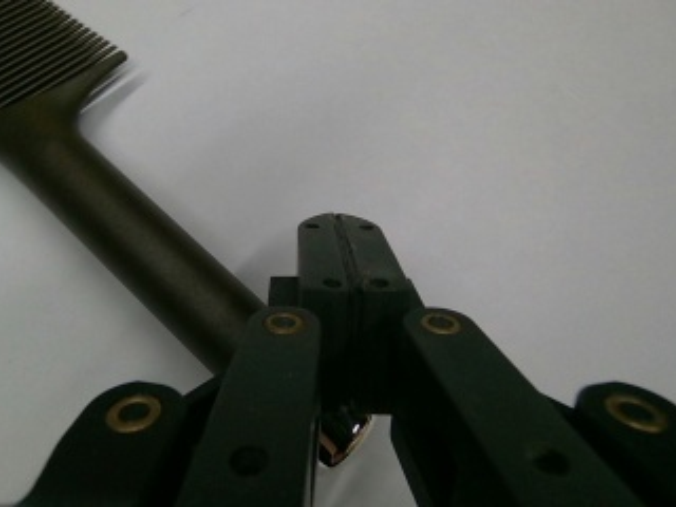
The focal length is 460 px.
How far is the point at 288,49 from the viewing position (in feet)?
0.470

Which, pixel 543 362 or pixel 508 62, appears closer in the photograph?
pixel 543 362

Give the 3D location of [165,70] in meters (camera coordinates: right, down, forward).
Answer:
(-0.051, -0.055, 0.133)

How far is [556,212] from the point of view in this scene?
0.461ft

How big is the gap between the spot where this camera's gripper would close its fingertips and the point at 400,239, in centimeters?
2.3

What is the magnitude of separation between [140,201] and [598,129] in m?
0.142

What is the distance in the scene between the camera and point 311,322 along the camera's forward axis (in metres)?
0.070

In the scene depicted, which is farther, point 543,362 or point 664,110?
point 664,110

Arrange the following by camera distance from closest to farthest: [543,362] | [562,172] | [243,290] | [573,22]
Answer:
[243,290] < [543,362] < [562,172] < [573,22]

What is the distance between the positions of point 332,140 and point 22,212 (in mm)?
86

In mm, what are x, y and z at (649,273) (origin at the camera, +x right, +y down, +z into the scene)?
(90, 6, 139)

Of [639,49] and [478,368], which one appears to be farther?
[639,49]

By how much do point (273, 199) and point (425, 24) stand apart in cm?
8.4

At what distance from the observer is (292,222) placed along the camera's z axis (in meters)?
0.124

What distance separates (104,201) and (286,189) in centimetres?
4.9

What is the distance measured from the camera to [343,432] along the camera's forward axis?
0.085 m

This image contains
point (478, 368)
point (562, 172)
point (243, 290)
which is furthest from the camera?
point (562, 172)

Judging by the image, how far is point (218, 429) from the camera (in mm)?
50

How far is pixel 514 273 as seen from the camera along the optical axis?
0.431 feet

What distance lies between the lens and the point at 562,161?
14.7 centimetres

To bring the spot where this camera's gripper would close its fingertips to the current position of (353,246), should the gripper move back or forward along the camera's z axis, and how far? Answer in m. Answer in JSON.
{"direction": "back", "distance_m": 0.019}

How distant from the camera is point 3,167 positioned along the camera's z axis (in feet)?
0.375

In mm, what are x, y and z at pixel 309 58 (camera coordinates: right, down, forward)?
(-9, -61, 144)

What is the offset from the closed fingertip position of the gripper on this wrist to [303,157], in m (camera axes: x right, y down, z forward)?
(-0.012, -0.030, 0.020)

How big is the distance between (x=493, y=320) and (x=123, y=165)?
0.355 feet

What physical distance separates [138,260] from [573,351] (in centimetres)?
11.2

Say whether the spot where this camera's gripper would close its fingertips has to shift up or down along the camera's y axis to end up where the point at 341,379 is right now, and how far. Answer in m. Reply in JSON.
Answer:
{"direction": "down", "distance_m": 0.019}
